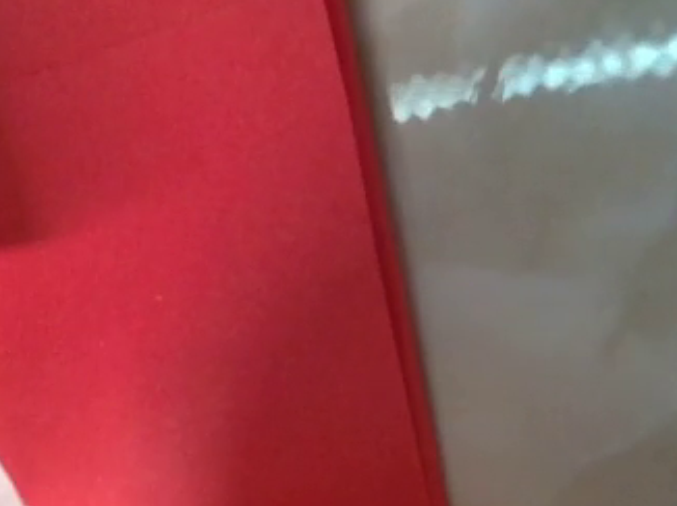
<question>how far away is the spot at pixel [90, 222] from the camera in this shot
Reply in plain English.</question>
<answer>Around 7.8 cm.</answer>
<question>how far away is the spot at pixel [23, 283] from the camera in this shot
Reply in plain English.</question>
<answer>Around 8.6 cm.</answer>
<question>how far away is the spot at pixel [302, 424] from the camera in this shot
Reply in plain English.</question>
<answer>Around 7.3 cm.</answer>
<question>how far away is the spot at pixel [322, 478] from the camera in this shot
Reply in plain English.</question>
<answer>Around 7.3 cm.</answer>
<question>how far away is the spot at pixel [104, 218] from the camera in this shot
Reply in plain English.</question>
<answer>Around 7.7 cm.</answer>
